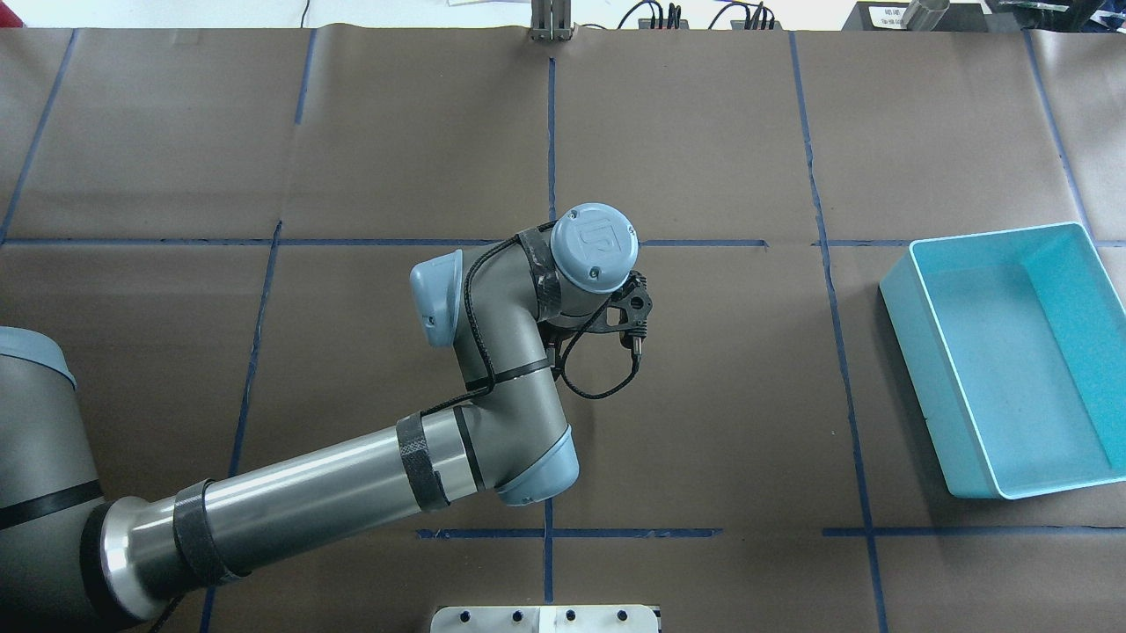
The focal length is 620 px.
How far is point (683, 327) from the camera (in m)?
0.855
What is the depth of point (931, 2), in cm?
107.7
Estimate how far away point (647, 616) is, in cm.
71.4
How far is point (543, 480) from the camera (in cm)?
50.0
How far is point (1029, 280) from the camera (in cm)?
88.2
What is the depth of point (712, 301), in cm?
86.4
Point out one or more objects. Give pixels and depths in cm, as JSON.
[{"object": "aluminium frame post", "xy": [550, 19], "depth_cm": 98.8}, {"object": "silver metal cylinder weight", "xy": [922, 15], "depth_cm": 107.8}, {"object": "white pedestal column base", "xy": [597, 618], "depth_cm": 71.0}, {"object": "blue tape strip crosswise", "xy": [3, 242], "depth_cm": 89.0}, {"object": "black power strip", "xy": [761, 20], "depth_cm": 112.8}]
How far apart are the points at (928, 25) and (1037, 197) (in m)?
0.367
